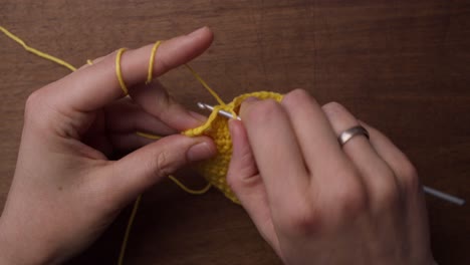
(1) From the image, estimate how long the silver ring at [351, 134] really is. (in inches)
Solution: About 0.7 in
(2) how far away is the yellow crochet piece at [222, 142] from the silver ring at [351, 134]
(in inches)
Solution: About 3.4 in
